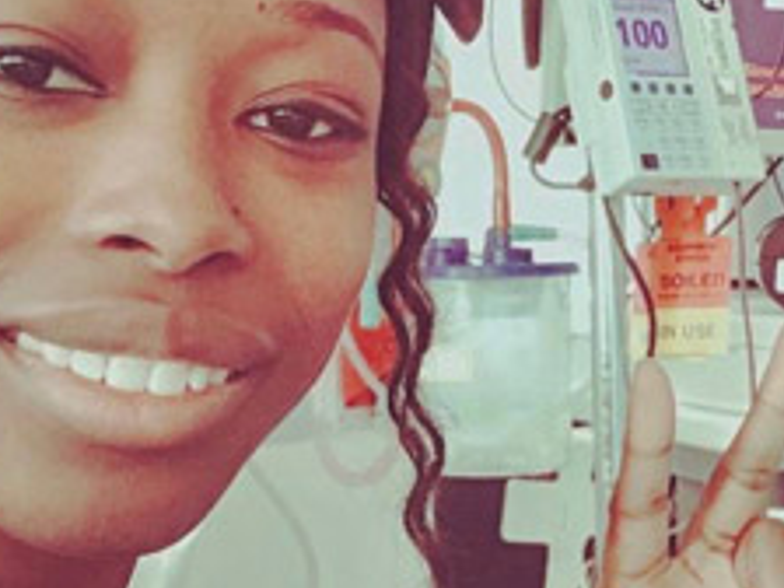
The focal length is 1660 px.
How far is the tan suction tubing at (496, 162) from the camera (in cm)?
84.3
